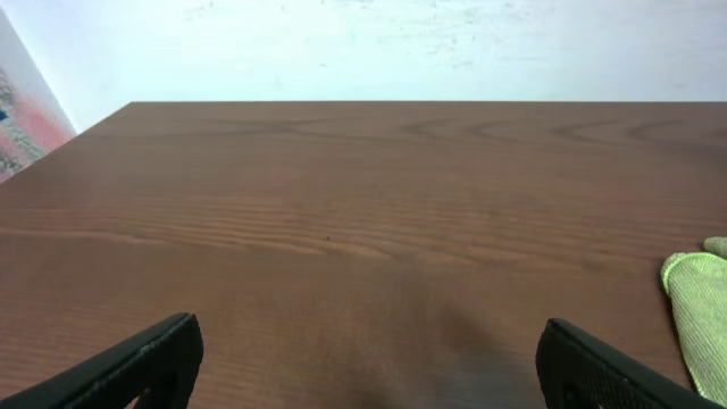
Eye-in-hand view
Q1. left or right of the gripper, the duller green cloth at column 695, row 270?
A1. Right

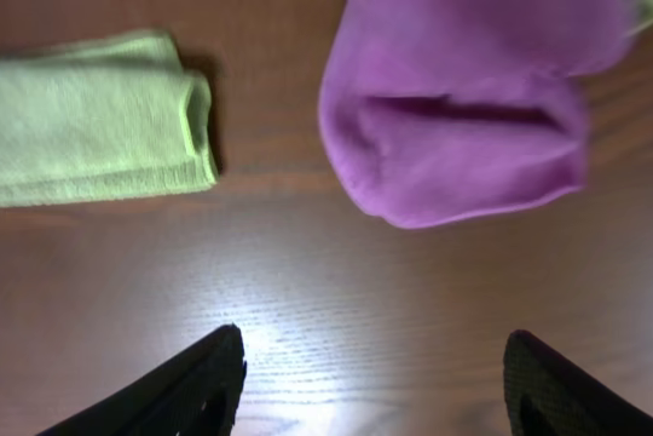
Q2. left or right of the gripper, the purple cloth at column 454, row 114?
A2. Right

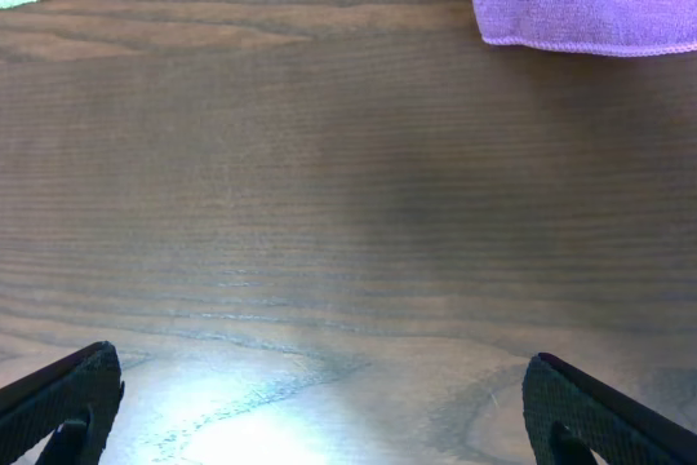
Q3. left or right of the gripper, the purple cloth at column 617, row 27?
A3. Right

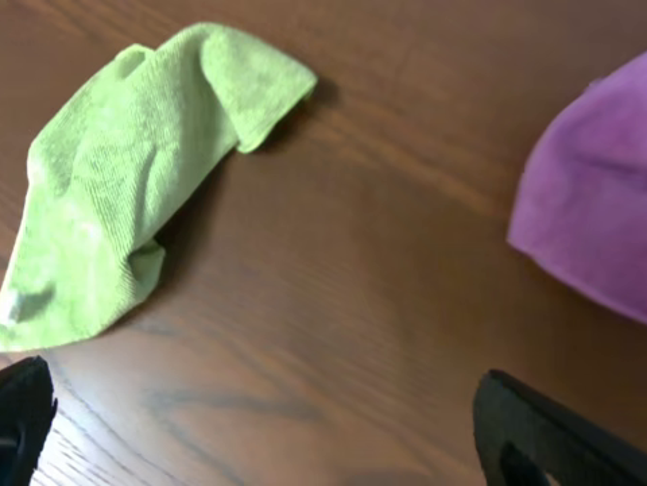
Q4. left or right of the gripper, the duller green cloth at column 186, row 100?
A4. Left

